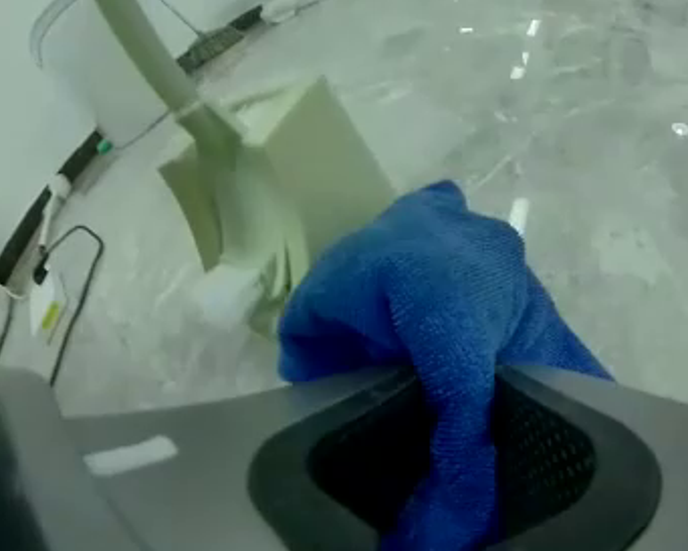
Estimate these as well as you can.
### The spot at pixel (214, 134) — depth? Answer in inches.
5 in.

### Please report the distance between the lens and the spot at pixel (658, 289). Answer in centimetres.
10 cm.

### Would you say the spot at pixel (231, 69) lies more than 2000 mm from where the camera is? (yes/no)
No.

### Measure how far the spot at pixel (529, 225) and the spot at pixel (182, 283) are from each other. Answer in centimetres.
30 cm.

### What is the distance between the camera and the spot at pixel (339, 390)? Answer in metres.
0.09 m.

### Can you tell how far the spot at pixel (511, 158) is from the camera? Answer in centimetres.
18 cm.

